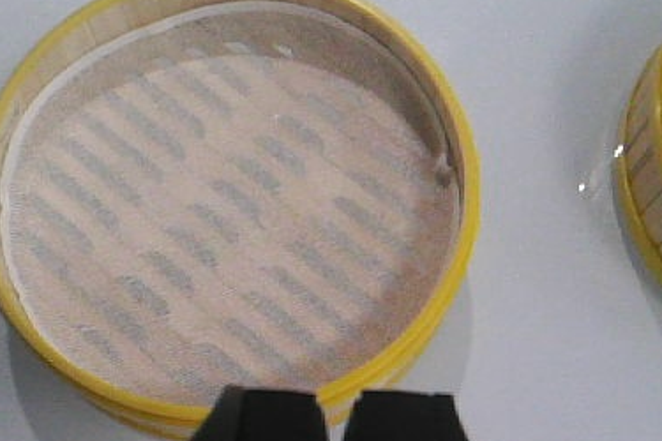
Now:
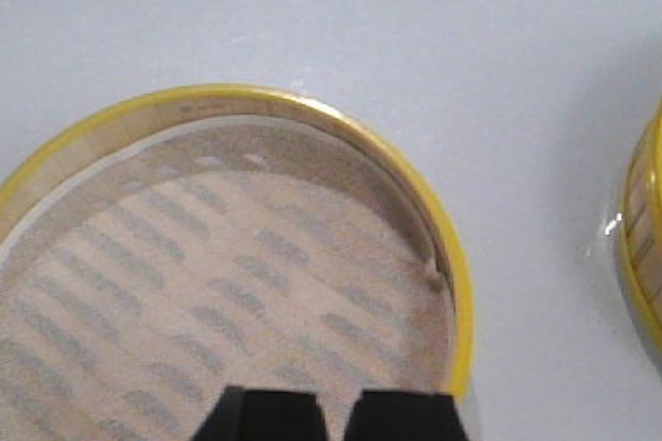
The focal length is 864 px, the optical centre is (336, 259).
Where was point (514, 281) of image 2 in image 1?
[515, 187]
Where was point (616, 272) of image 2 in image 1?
[612, 185]
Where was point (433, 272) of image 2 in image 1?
[443, 167]
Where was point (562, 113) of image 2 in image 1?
[575, 35]
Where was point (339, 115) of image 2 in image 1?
[369, 7]
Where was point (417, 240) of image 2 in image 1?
[430, 136]
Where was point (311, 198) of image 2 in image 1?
[332, 88]
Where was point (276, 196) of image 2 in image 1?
[298, 84]
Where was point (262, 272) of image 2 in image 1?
[280, 154]
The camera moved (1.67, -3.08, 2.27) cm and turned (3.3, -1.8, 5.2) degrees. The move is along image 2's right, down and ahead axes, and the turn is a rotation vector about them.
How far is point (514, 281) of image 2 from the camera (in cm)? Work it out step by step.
Match in image 1: (515, 187)
Lens distortion: small
Without the rotation = (515, 187) rotated by (-3.3, 1.8, -5.2) degrees = (538, 219)
Parallax in y = 219 - 281 = -62 px
Pixels from centre = 219 - 259 = -40 px
Depth = (focal length * move down - pixels from centre * move ahead) / parallax = (864 * (-3.08) - (-40) * 2.27) / (-62) = (-2661.12 - (-90.8)) / (-62) = -2570.32 / (-62) = 41.5 cm
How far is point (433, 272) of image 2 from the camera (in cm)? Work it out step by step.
Match in image 1: (443, 167)
Lens distortion: small
Without the rotation = (443, 167) rotated by (-3.3, 1.8, -5.2) degrees = (464, 206)
Parallax in y = 206 - 272 = -66 px
Pixels from centre = 206 - 259 = -53 px
Depth = (focal length * move down - pixels from centre * move ahead) / parallax = (864 * (-3.08) - (-53) * 2.27) / (-66) = (-2661.12 - (-120.31)) / (-66) = -2540.81 / (-66) = 38.5 cm
